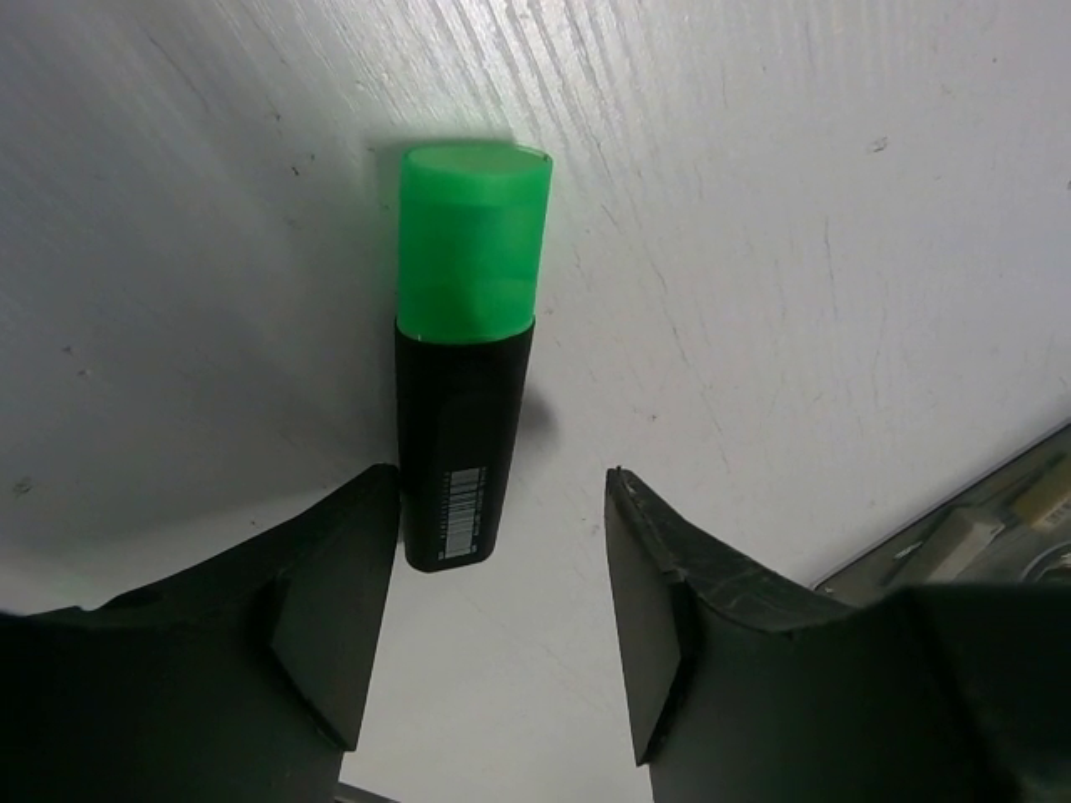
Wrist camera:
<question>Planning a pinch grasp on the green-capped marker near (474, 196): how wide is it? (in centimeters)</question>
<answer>Approximately 2.5 cm.</answer>
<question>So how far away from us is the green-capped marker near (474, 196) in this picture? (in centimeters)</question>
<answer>Around 10.4 cm.</answer>
